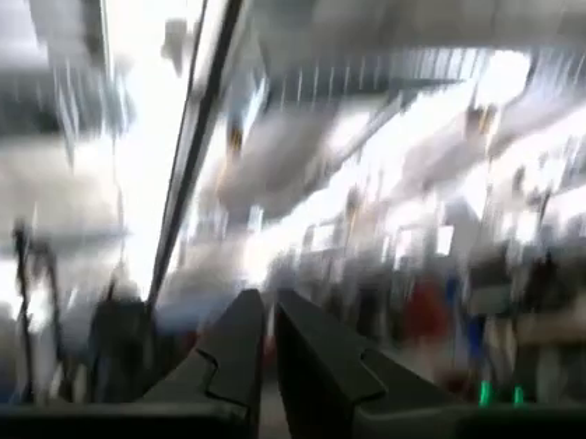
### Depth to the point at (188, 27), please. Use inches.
88.6

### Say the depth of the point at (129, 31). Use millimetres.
2179

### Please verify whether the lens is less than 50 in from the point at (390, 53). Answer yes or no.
No

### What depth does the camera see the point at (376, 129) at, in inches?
137.2

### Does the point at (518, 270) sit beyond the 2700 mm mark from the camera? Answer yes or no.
Yes

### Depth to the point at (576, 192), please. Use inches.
159.9

